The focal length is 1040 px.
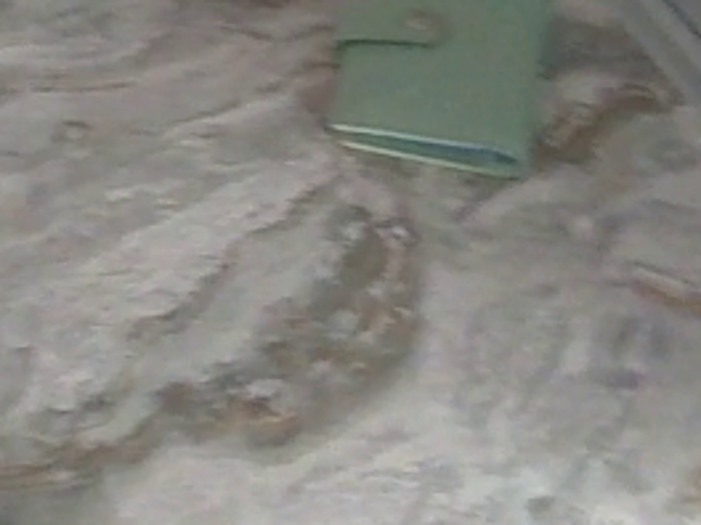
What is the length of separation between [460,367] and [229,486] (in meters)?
0.093

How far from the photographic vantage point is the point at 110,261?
386 millimetres

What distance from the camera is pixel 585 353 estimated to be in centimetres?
39.0

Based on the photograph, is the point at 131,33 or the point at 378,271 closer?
the point at 378,271

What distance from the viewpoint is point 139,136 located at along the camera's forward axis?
41.1cm

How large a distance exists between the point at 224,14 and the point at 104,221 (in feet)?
0.366

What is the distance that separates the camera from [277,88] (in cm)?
42.8

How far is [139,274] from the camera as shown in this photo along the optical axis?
0.385 meters

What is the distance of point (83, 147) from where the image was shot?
1.334 ft

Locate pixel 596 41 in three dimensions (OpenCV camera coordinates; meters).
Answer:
(0.101, -0.094, 0.453)

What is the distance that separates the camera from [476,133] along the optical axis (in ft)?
1.347

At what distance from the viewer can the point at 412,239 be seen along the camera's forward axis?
0.403 metres

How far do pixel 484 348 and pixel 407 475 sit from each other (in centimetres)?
5.5

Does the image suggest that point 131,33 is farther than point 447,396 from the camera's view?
Yes

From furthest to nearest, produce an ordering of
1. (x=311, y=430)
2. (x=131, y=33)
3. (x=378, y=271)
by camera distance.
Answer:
1. (x=131, y=33)
2. (x=378, y=271)
3. (x=311, y=430)

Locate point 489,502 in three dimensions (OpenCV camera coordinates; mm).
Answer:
(45, 80, 363)

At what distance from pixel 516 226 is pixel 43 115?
193 millimetres

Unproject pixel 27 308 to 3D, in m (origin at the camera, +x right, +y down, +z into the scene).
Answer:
(-0.120, 0.018, 0.374)

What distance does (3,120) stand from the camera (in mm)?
408

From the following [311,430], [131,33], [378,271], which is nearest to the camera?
[311,430]

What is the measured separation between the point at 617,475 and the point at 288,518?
0.366 ft
